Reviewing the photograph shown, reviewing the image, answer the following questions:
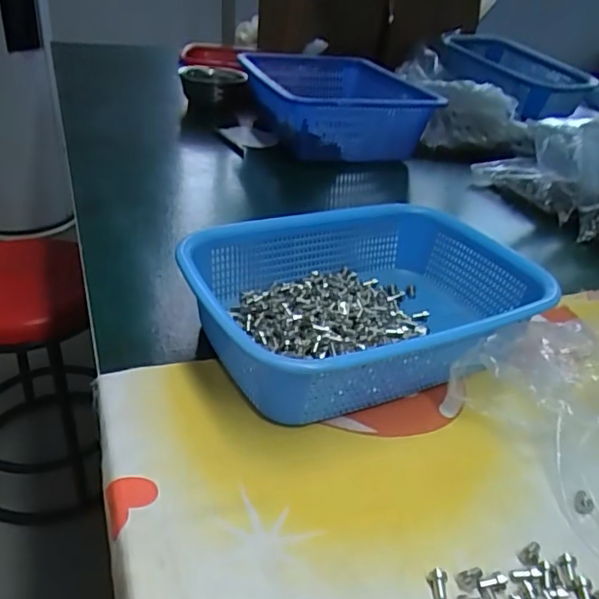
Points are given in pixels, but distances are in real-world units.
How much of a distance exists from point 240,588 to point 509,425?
0.735 feet

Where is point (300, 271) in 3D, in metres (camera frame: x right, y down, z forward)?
(0.001, -0.027, 0.545)

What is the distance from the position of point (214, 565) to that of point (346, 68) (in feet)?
3.041

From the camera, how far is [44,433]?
1463 mm

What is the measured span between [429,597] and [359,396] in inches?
5.38

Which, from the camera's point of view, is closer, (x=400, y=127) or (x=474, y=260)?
(x=474, y=260)

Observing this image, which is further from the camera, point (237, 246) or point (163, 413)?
point (237, 246)

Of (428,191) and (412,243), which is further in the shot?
(428,191)

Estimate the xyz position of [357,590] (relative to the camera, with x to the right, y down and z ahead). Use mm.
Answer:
(30, 154, 298)

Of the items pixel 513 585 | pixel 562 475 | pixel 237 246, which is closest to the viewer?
pixel 513 585

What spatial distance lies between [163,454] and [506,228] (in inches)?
24.75

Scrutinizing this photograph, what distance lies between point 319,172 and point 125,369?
1.779ft

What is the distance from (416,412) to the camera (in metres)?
0.421

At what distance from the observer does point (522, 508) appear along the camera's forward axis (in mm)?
350

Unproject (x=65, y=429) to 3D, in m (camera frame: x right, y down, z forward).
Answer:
(-0.607, 0.336, 1.461)

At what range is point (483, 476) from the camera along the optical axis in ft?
1.210

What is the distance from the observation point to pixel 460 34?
1.183 meters

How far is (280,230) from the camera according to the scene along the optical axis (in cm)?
51.5

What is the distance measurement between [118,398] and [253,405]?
102 millimetres

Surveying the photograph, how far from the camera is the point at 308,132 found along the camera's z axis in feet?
2.706

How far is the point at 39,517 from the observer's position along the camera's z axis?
115.2cm

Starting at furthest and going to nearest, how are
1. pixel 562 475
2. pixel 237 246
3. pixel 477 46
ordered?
1. pixel 477 46
2. pixel 237 246
3. pixel 562 475

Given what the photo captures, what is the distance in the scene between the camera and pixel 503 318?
1.343 ft
